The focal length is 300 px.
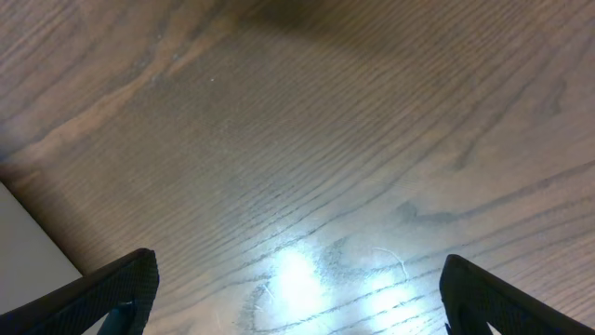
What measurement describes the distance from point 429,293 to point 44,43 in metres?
0.366

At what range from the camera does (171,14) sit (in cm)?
22.1

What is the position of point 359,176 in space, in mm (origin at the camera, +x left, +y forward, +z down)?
(-50, 235, 8)

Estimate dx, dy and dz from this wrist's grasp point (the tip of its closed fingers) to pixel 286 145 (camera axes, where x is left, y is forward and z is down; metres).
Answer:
(0.006, 0.139, -0.051)

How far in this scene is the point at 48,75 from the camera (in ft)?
0.773

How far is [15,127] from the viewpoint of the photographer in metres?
0.245

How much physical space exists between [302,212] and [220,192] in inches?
2.69

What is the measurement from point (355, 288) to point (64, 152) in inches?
10.52

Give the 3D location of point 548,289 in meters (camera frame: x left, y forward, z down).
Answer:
(-0.205, 0.241, 0.100)

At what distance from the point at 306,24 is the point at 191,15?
0.277ft

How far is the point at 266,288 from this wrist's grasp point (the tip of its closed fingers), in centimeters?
17.9

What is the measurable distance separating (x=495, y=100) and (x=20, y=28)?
14.23 inches

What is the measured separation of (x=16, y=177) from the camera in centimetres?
25.4

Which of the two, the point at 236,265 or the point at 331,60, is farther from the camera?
the point at 236,265

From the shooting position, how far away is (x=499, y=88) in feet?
0.708

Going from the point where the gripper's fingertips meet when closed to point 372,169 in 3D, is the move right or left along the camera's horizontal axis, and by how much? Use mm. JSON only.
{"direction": "right", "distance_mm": 60}

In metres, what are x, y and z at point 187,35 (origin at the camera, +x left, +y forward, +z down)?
(0.080, 0.223, -0.097)

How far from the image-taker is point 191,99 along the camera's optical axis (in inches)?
9.14

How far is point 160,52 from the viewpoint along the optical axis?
22.7 cm

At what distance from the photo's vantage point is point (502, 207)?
232mm

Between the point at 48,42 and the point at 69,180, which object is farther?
the point at 69,180

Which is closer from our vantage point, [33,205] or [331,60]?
[331,60]

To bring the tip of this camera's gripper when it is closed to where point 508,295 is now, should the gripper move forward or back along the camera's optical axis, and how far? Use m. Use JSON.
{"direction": "back", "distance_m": 0.028}

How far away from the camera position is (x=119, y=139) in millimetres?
242

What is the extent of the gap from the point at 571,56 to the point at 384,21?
0.132 meters
